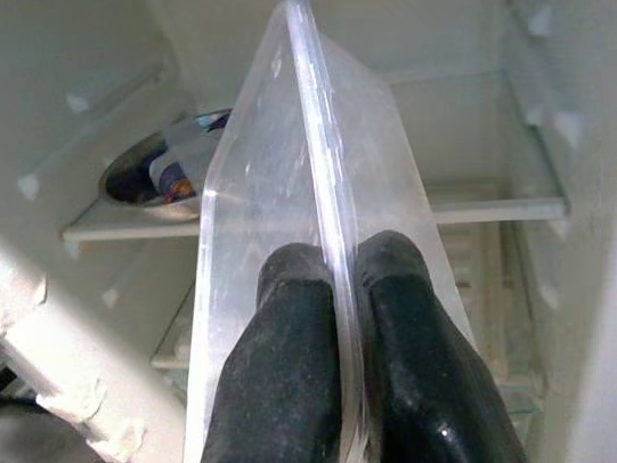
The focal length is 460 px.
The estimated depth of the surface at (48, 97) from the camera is 38.8 centimeters.
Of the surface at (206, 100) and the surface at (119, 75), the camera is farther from the surface at (206, 100).
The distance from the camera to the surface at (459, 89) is 48.3 centimeters.
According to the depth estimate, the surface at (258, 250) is 18.9 centimeters from the camera.
